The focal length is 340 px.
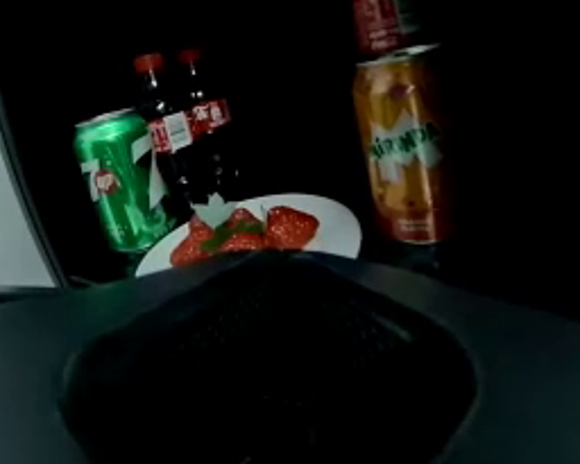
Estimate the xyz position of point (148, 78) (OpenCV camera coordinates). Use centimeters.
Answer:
(-12.7, -12.8, 26.6)

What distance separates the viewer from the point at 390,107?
0.160 metres

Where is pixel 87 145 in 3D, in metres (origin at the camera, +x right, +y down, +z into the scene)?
(-0.151, -0.054, 0.228)

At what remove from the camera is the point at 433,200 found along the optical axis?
7.02 inches

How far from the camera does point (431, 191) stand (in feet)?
0.576

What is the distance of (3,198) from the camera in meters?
0.477

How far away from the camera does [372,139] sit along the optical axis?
17.5cm

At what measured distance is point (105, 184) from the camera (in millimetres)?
240

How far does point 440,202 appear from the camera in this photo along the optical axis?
179 millimetres

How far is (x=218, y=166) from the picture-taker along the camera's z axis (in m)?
0.343

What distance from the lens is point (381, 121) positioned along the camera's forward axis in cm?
16.6
